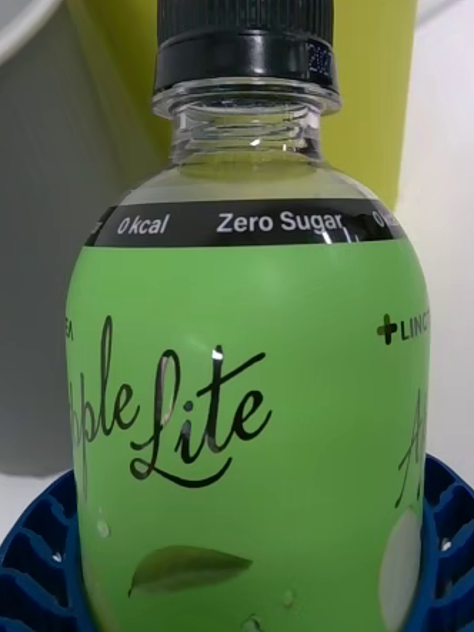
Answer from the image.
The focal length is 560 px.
<question>Could you figure out which of the surface at column 44, row 510 and the surface at column 167, row 629 is farther away?
A. the surface at column 44, row 510 B. the surface at column 167, row 629</question>
<answer>A</answer>
<question>Do you think the surface at column 24, row 404 or the surface at column 240, row 163 is closer to the camera?
A. the surface at column 240, row 163 B. the surface at column 24, row 404</question>
<answer>A</answer>
<question>What's the distance between the surface at column 286, row 153 and the surface at column 327, row 247?
A. 22 mm B. 85 mm C. 43 mm</question>
<answer>A</answer>
<question>How far does the surface at column 44, row 510 sit from the surface at column 147, row 508?
A. 23 mm B. 58 mm C. 92 mm D. 36 mm</question>
<answer>D</answer>
